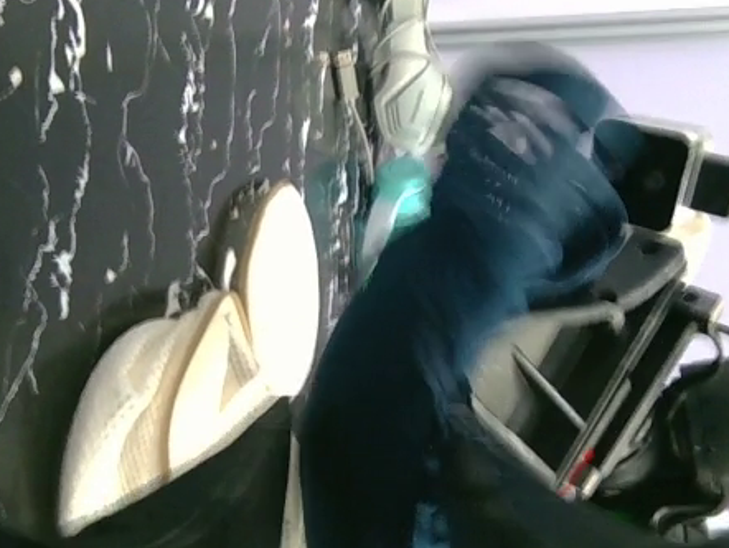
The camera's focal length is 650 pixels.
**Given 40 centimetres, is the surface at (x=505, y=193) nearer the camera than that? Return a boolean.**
true

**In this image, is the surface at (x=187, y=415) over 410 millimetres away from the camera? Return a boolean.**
false

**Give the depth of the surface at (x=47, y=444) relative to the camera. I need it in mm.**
About 251 millimetres from the camera.

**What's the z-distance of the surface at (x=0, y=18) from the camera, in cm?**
23 centimetres, roughly.

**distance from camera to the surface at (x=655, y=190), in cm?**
I'd estimate 26 centimetres.

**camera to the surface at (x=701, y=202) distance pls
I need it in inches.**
10 inches, roughly.

